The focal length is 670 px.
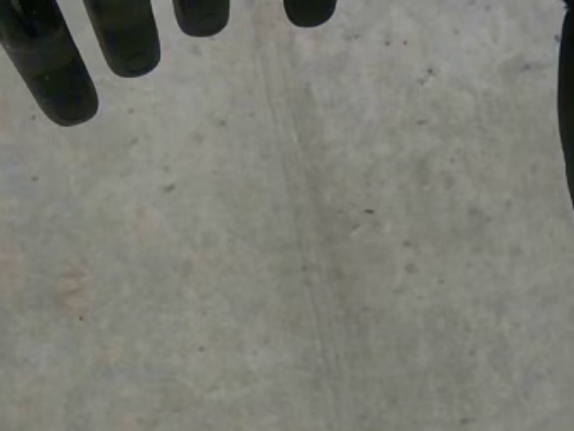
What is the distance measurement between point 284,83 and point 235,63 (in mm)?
57

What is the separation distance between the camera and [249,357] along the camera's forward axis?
2.289ft

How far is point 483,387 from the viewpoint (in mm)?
738

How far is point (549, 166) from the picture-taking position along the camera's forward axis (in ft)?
2.616

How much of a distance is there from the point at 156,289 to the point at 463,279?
13.57 inches

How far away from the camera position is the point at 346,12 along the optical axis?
777mm

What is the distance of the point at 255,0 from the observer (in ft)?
2.491

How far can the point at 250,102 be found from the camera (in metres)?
0.741

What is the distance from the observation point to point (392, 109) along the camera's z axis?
0.771 metres

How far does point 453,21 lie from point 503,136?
0.149 m

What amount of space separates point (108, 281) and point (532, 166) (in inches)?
19.93

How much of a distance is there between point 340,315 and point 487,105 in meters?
0.309

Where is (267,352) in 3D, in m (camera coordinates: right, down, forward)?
(-0.020, 0.147, 0.702)

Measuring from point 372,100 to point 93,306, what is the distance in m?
0.378

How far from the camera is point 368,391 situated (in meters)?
0.714

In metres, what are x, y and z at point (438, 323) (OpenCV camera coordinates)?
(0.173, 0.124, 0.741)

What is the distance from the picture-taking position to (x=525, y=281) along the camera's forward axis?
0.768 meters

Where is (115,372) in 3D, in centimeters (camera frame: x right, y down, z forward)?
(-17.3, 16.0, 67.2)
